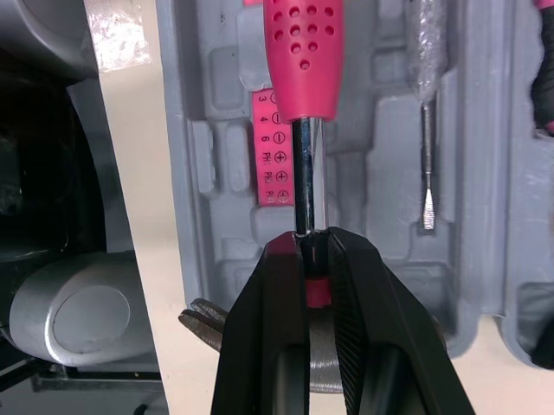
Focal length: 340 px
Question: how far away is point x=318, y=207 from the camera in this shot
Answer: 0.098 meters

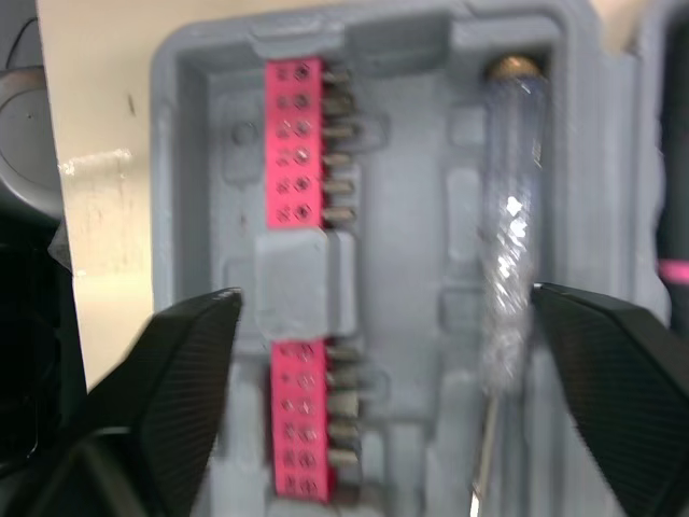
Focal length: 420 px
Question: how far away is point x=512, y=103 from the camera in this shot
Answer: 0.110 meters

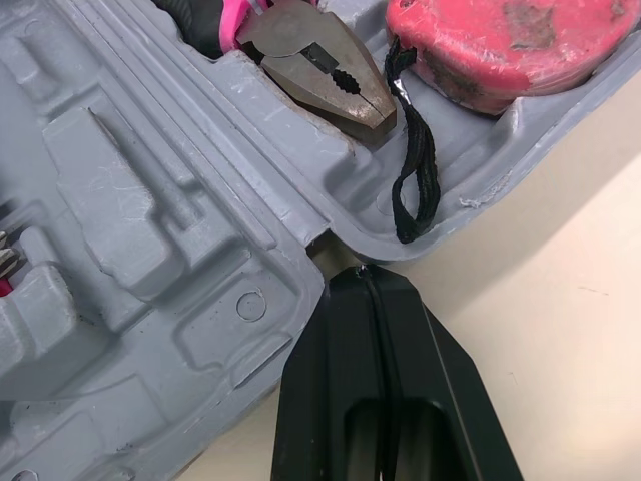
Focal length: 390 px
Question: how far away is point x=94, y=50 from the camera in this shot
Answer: 0.133 meters

